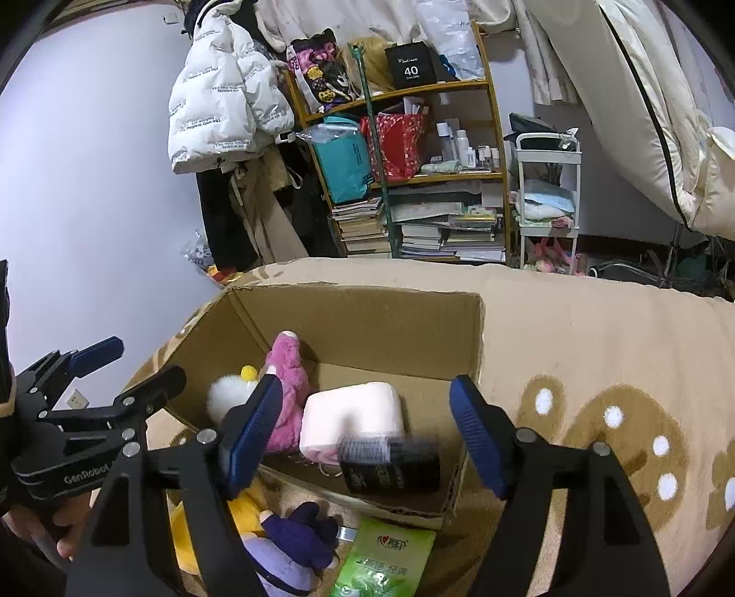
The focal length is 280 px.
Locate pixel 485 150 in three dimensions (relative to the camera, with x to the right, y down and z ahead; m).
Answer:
(0.423, -0.551, 0.840)

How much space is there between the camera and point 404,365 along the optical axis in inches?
10.27

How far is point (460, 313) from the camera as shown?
0.196m

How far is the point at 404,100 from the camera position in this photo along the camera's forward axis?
751 mm

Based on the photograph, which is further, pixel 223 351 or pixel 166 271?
pixel 166 271

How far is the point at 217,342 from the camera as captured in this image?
10.27 inches

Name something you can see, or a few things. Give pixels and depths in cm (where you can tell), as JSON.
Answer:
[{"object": "black tissue pack", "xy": [391, 466]}, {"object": "pink roll", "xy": [354, 413], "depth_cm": 19.8}]

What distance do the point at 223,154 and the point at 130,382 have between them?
2.341ft

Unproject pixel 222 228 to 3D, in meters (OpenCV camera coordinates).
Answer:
(-0.573, -0.305, 0.995)

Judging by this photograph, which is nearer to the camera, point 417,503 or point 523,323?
point 417,503

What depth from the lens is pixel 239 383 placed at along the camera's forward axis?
0.248m

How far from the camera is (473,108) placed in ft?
2.838

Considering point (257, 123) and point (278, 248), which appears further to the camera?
point (278, 248)

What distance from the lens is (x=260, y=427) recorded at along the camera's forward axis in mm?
84

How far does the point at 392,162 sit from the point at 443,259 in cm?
41.6

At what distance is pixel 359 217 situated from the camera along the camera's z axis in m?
1.062

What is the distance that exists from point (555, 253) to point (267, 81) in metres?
1.256

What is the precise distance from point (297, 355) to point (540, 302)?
0.972ft
